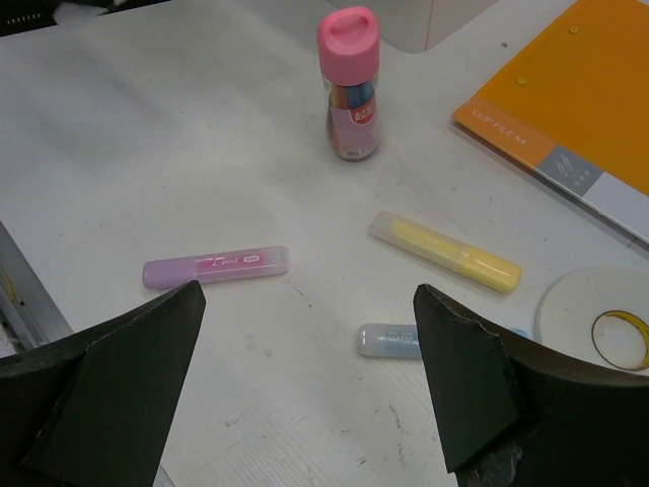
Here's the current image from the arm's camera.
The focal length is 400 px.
The sideways correction needed to align the end effector with the pink highlighter @ <256, 263> is 5.0 cm to the left.
The pink highlighter @ <256, 263> has a depth from the camera of 32.0 cm.
In the left-right direction, the white tape roll @ <593, 314> is displaced from the claw by 19.8 cm to the right.
Straight-line range from the fingertips to the yellow highlighter @ <481, 266>: 19.0 cm.
Relative to the end effector, the pink-capped bottle @ <348, 32> falls on the right.
